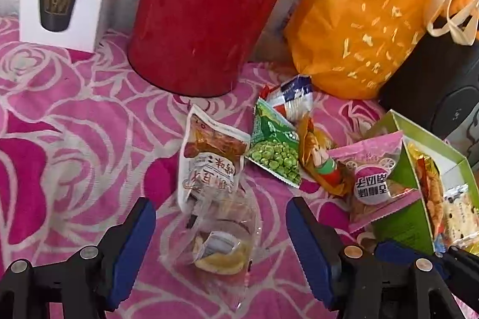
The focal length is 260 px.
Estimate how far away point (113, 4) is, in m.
0.260
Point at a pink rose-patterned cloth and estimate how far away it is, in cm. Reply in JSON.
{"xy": [18, 150], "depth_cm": 14.0}
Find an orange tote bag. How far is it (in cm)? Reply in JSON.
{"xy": [370, 3], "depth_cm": 23.0}
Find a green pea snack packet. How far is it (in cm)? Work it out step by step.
Pixel: (274, 141)
Opposite edges: (251, 138), (298, 146)
Span in pixels = √((298 − 251)² + (146 − 138)²) = 48 px
True span ≈ 4.2 cm
Depth = focal length × true span ÷ span in pixels = 260 × 4.2 ÷ 48 = 22.8 cm
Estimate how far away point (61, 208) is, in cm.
13.4
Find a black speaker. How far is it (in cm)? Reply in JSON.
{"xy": [421, 92], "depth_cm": 31.8}
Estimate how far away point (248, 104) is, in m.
0.270
